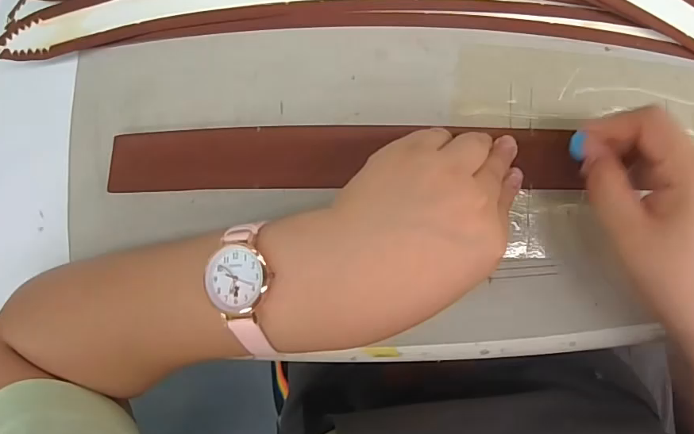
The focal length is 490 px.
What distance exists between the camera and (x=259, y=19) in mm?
284

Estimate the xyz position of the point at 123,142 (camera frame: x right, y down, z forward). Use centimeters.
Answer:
(-14.6, -4.6, 28.9)

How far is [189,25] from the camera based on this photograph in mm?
285

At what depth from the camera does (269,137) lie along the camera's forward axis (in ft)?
0.936

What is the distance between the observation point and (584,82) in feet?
0.899

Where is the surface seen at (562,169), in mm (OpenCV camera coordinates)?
(130, -29, 277)

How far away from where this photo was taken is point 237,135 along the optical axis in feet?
0.942

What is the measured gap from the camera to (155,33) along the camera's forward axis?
0.931 ft

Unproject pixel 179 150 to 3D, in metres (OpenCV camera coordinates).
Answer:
(-0.104, -0.039, 0.287)

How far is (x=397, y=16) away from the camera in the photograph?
0.280m

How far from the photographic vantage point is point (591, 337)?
27.6 cm

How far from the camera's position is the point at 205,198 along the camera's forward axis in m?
0.288
